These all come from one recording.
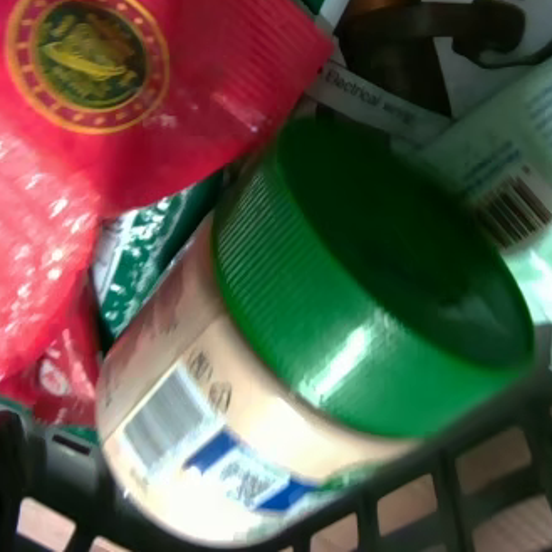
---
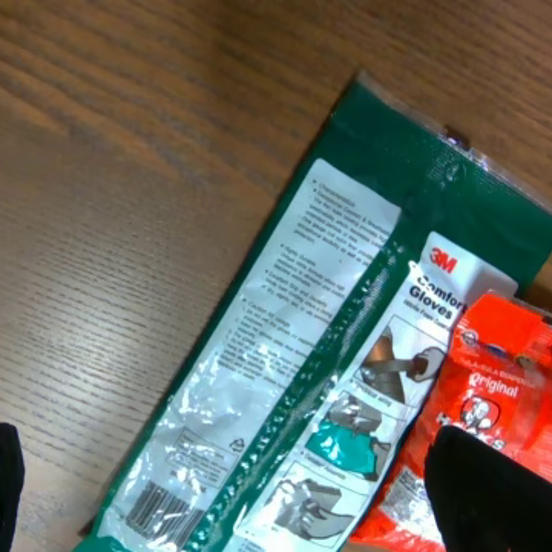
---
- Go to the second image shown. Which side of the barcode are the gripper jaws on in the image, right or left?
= right
